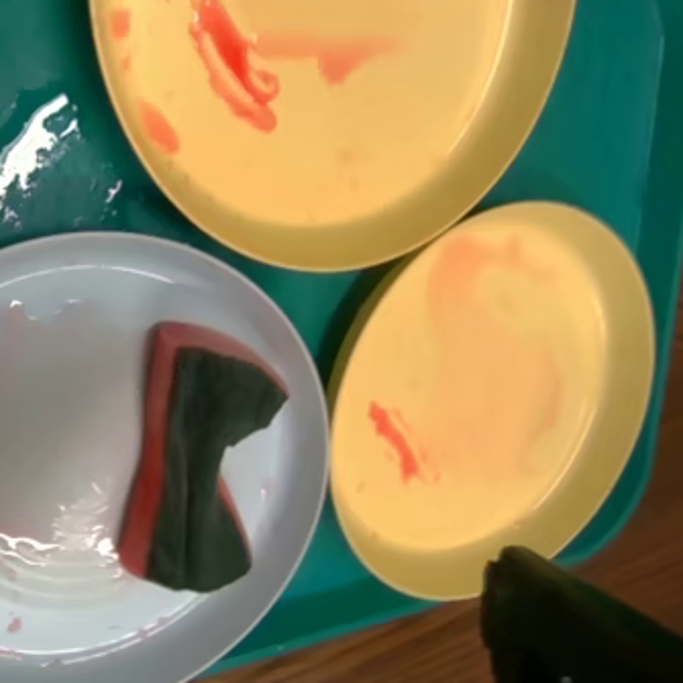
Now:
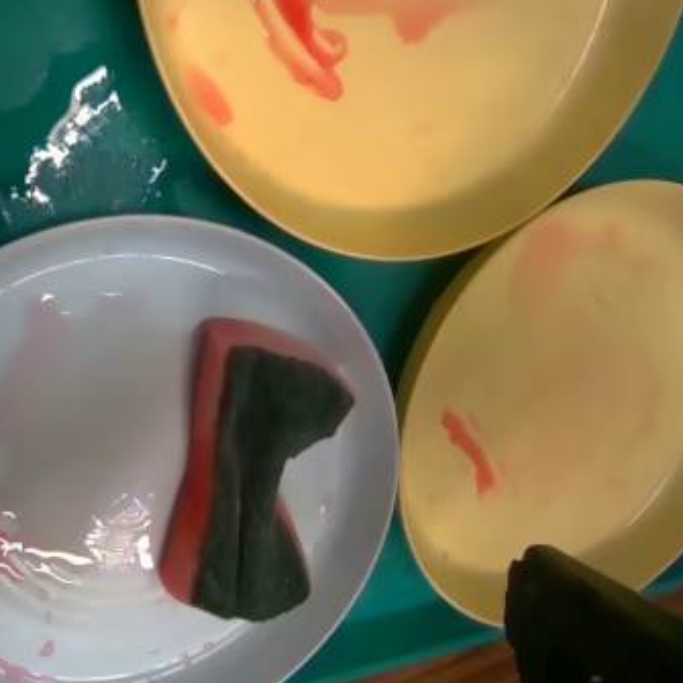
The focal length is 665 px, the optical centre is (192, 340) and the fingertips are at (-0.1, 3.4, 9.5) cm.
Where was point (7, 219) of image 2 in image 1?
out of view
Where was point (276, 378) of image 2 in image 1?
[217, 374]
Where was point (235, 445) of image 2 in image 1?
[182, 435]
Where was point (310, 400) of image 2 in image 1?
[248, 394]
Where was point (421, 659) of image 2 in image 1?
[356, 629]
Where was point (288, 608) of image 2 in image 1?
[231, 580]
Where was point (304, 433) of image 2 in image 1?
[242, 423]
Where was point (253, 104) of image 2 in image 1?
[197, 134]
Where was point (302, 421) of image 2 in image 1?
[240, 412]
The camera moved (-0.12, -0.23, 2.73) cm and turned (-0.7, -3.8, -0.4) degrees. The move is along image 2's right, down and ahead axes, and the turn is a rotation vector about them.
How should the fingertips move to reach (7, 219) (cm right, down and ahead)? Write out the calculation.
Match in image 1: out of view, so can't triangulate
Depth ≈ 19.6 cm
Right of the camera = (x - centre x) · depth / focal length = (7 - 192) · 19.6 / 665 = -5.5 cm
Down from the camera = (y - centre y) · depth / focal length = (219 - 340) · 19.6 / 665 = -3.6 cm
From the fingertips = (right, down, depth) - fingertips = (-5.5, -3.6, 19.6) - (-0.1, 3.4, 9.5) = (-5.4, -7.0, 10.1) cm
If I closed now, would that point be between the fingertips? no
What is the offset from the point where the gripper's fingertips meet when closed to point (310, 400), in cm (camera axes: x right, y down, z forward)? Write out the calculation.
Match in image 1: (248, 394)
Lens distortion: small
Corrected for the turn = (248, 394) rotated by (0.7, 3.8, 0.4) degrees = (292, 387)
Shift in x = 292 - 310 = -18 px
Pixels from centre = 292 - 192 = 100 px
Depth = (focal length · move right - pixels from centre · move ahead) / shift = (665 · (-0.12) - 100 · 2.73) / (-18) = (-79.8 - 273) / (-18) = -352.8 / (-18) = 19.6 cm
Right of the camera = (x - centre x) · depth / focal length = (310 - 192) · 19.6 / 665 = 3.5 cm
Down from the camera = (y - centre y) · depth / focal length = (400 - 340) · 19.6 / 665 = 1.8 cm
From the fingertips = (right, down, depth) - fingertips = (3.5, 1.8, 19.6) - (-0.1, 3.4, 9.5) = (3.6, -1.6, 10.1) cm
If I closed now, would that point be between the fingertips? no
